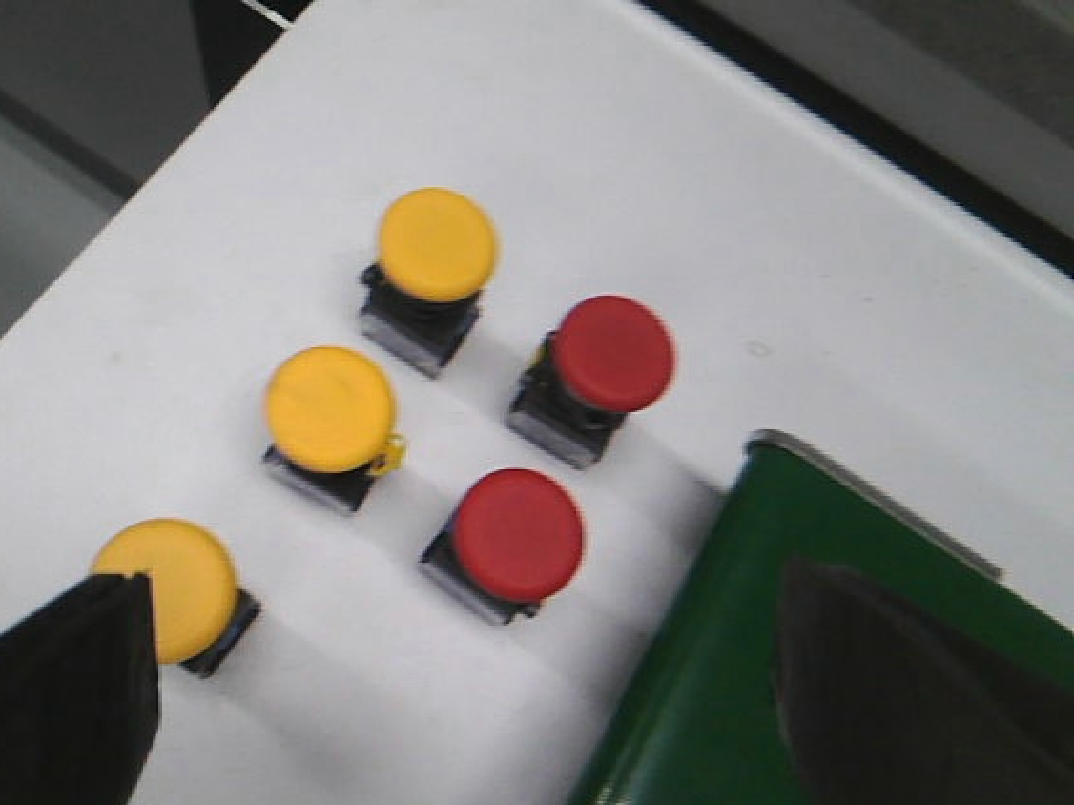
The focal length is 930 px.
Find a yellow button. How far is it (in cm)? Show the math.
Location: (435, 237)
Endpoints: (378, 245), (496, 245)
Span in the image = 496 − 378 = 118 px
Physical span ≈ 3.7 cm
Depth = focal length × physical span / span in the image = 930 × 3.7 / 118 = 29.2 cm
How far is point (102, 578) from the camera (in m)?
0.097
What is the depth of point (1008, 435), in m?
0.382
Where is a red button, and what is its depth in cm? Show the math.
Location: (516, 535)
Endpoints: (517, 470), (517, 601)
Span in the image = 601 − 470 = 131 px
Physical span ≈ 3.7 cm
Depth = focal length × physical span / span in the image = 930 × 3.7 / 131 = 26.3 cm
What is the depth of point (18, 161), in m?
1.160
